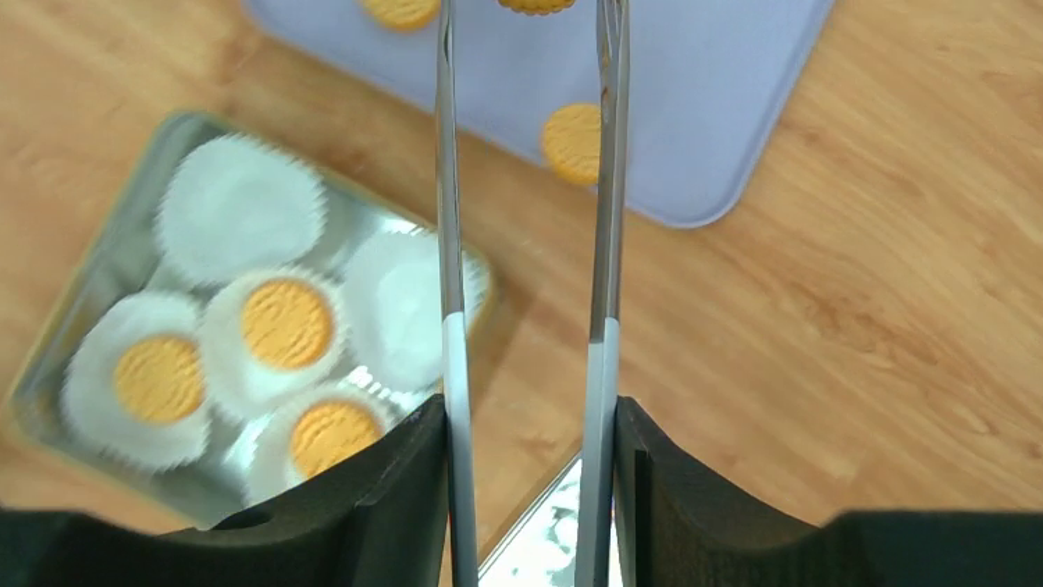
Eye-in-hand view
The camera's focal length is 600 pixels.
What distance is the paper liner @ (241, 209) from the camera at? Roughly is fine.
approx. 33 centimetres

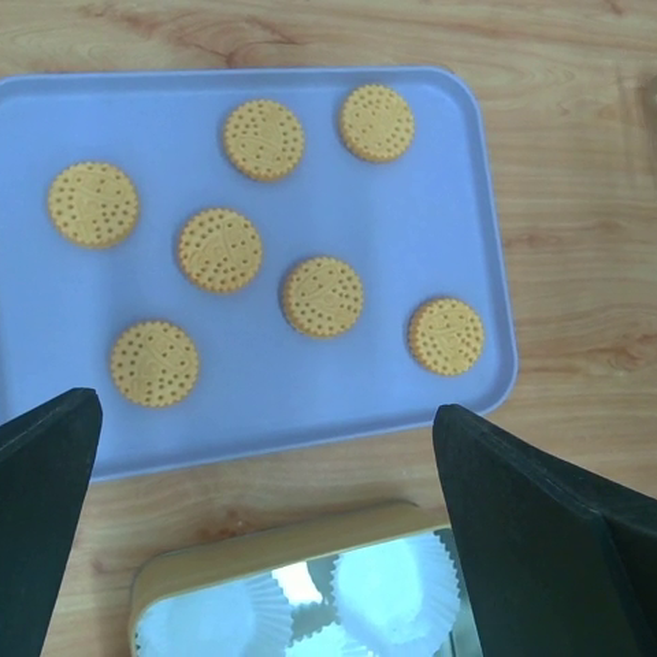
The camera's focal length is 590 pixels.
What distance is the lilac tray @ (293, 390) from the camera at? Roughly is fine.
approx. 35 centimetres

